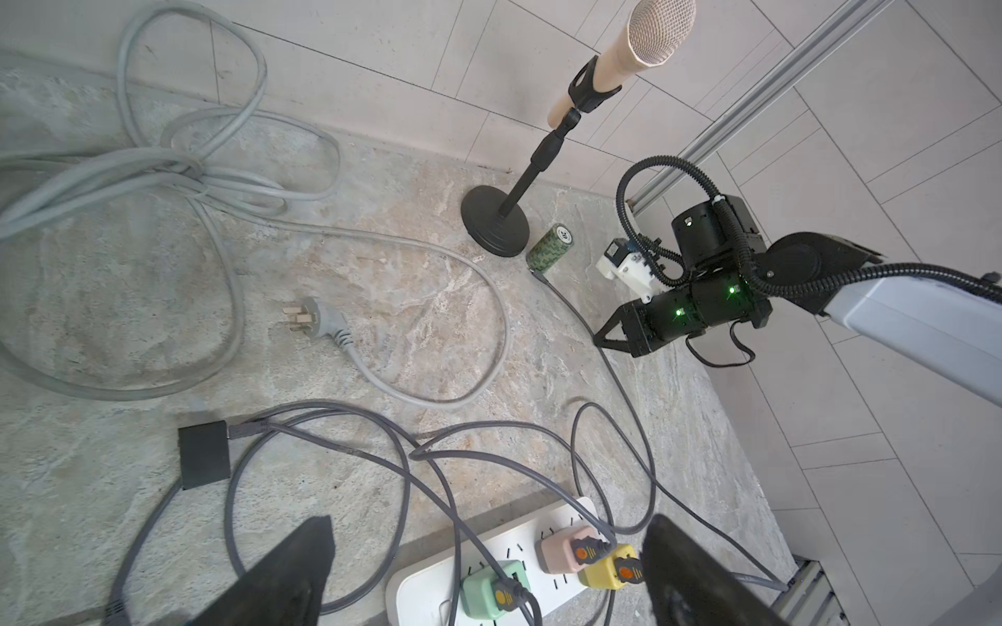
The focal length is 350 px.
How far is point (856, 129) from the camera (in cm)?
53.8
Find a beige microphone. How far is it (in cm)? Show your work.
Position in the image: (659, 27)
Edges: (623, 29), (666, 60)
Span in pixels = sqrt((666 - 623)**2 + (60 - 29)**2) = 53 px
True span ~ 4.4 cm
Distance = focal length * true span / span in pixels = 350 * 4.4 / 53 = 29.1 cm
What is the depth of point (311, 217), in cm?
37.7
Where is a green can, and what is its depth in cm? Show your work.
Position in the image: (555, 244)
Edges: (530, 268), (568, 229)
Span in pixels = sqrt((568 - 530)**2 + (268 - 229)**2) = 54 px
True span ~ 7.5 cm
Distance = focal length * true span / span in pixels = 350 * 7.5 / 54 = 48.6 cm
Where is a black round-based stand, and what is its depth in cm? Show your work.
Position in the image: (499, 231)
Edges: (468, 192), (522, 250)
Span in pixels = sqrt((522 - 468)**2 + (250 - 192)**2) = 79 px
True span ~ 11.1 cm
Distance = focal length * true span / span in pixels = 350 * 11.1 / 79 = 49.2 cm
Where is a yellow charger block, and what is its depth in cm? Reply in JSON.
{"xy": [596, 577], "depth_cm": 32.4}
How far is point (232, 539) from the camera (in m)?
0.248
